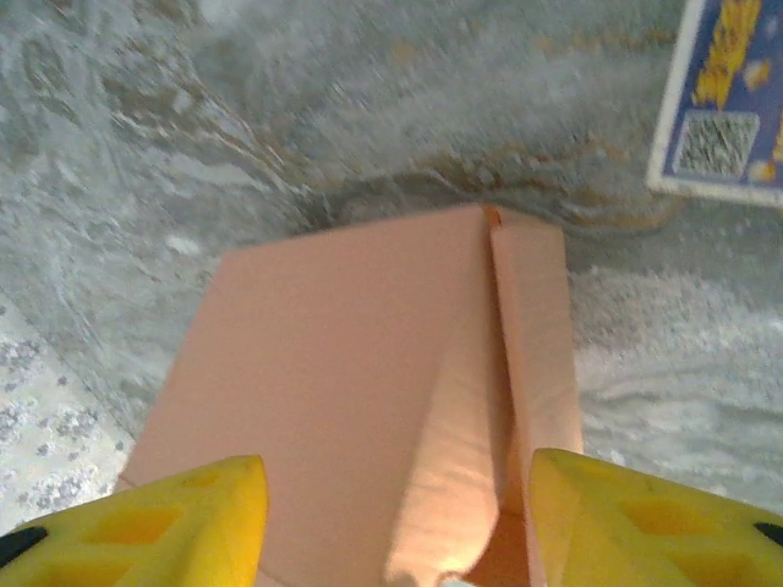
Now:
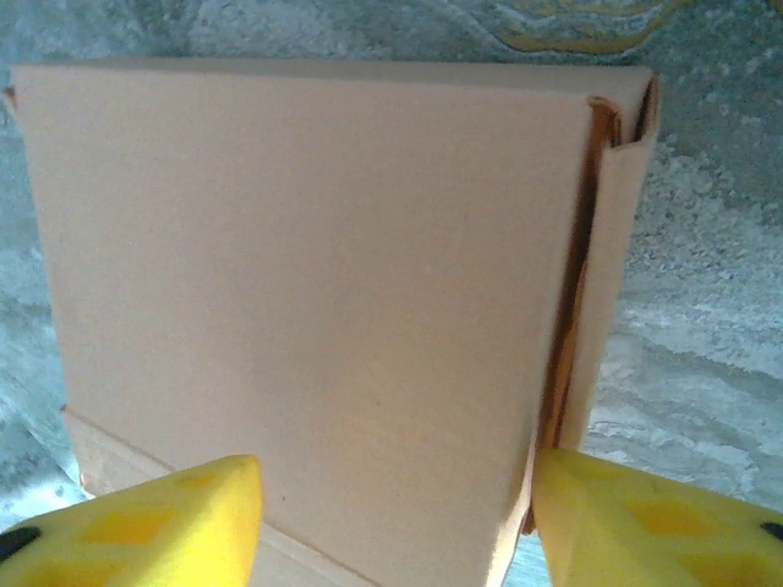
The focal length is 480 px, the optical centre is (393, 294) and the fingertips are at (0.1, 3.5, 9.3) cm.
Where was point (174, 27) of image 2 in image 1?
[334, 222]
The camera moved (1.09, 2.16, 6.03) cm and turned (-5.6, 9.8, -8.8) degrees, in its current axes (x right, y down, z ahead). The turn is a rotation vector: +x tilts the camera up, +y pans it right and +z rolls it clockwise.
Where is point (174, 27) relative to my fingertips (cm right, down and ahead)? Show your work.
Match in image 1: (334, 222)
Lens distortion: small
Corrected for the turn = (334, 222) rotated by (5.6, -9.8, 8.8) degrees = (262, 155)
Parallax in y = 155 − 27 = 128 px
Pixels from centre = 155 − 294 = -139 px
Depth = (focal length × move down − pixels from centre × move ahead) ÷ parallax = (480 × 2.16 − (-139) × 6.03) ÷ 128 = (1036.8 − (-838.17)) ÷ 128 = 1874.97 ÷ 128 = 14.6 cm
Right of the camera ≈ -6.8 cm
Down from the camera ≈ -8.2 cm
From the fingertips = (right, down, depth) − fingertips = (-6.8, -8.2, 14.6) − (0.1, 3.5, 9.3) = (-6.9, -11.7, 5.3) cm
Would the fingertips close on that exact spot? no
